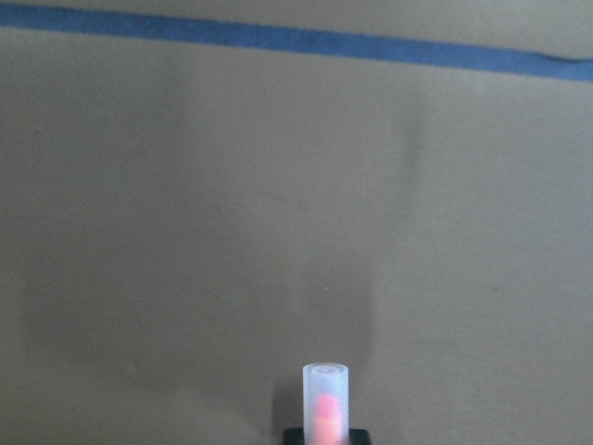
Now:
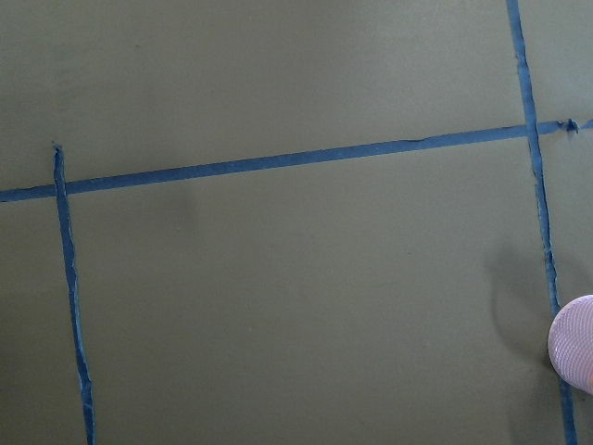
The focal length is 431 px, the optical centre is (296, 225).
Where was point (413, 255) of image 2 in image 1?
[502, 294]
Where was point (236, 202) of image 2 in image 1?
[167, 105]
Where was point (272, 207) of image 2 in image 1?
[236, 130]
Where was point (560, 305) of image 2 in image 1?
out of view
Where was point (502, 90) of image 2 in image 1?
out of view
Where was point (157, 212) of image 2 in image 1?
[10, 91]
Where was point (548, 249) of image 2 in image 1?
out of view
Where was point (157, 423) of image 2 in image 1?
out of view
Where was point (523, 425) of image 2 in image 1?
out of view
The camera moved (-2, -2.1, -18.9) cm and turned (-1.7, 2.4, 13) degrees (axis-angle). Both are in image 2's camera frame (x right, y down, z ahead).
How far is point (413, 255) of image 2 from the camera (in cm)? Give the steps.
In image 1: (502, 294)
Lens distortion: small
Corrected for the turn = (502, 294) rotated by (1.7, -2.4, -13) degrees = (488, 235)
Disparity in x = 488 - 413 = 75 px
Pixels from centre = 488 - 296 = 192 px
Depth = (focal length · move right - pixels from centre · move ahead) / disparity = (431 · (-2) - 192 · (-18.9)) / 75 = (-862 - (-3628.8)) / 75 = 2766.8 / 75 = 36.9 cm
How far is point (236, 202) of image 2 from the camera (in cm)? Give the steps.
In image 1: (167, 105)
Lens distortion: small
Corrected for the turn = (167, 105) rotated by (1.7, -2.4, -13) degrees = (120, 124)
Disparity in x = 120 - 236 = -116 px
Pixels from centre = 120 - 296 = -176 px
Depth = (focal length · move right - pixels from centre · move ahead) / disparity = (431 · (-2) - (-176) · (-18.9)) / (-116) = (-862 - 3326.4) / (-116) = -4188.4 / (-116) = 36.1 cm
